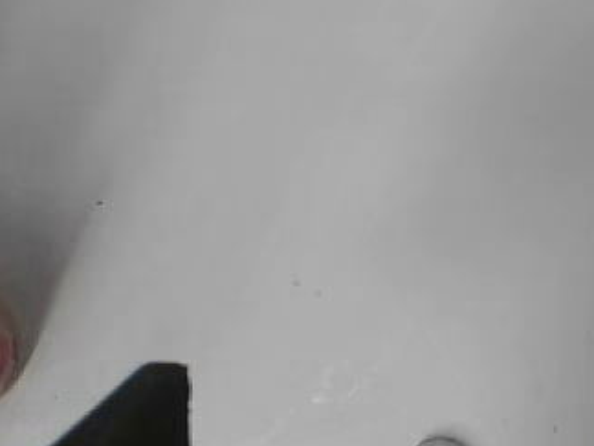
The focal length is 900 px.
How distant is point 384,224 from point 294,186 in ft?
0.14

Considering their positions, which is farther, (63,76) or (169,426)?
(63,76)

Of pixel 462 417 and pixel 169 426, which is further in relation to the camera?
pixel 462 417

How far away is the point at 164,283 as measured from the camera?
405mm

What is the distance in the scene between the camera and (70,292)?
41.2 centimetres

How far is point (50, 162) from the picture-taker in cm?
41.5

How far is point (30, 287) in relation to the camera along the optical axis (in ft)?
1.36

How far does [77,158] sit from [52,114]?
0.074 ft

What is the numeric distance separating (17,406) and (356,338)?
0.15 metres

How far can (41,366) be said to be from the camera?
0.41 metres

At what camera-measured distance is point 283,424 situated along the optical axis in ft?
1.29

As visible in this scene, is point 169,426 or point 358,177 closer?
point 169,426

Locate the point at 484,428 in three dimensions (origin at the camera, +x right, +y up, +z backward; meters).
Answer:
(0.081, -0.089, -0.380)

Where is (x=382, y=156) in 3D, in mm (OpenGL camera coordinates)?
(37, 29, -391)

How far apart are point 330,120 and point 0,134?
14.6 cm

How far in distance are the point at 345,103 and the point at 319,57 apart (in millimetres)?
23

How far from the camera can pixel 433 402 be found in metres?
0.38

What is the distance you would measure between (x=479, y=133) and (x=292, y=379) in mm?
135

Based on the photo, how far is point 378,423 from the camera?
1.272 feet

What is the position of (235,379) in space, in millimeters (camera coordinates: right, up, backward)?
(-26, -68, -399)

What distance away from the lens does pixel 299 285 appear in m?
0.40
